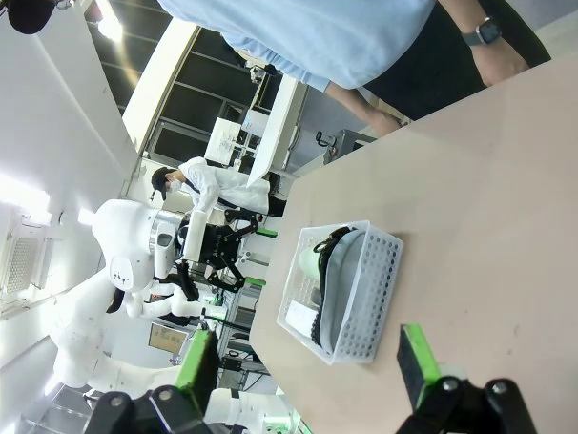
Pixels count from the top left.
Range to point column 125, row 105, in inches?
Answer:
About 179.8 inches
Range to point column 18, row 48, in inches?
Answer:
About 75.1 inches
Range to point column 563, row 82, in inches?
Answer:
About 10.9 inches
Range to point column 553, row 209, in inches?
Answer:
About 10.9 inches
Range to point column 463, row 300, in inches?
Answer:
About 14.9 inches
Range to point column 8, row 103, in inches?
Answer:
About 77.8 inches
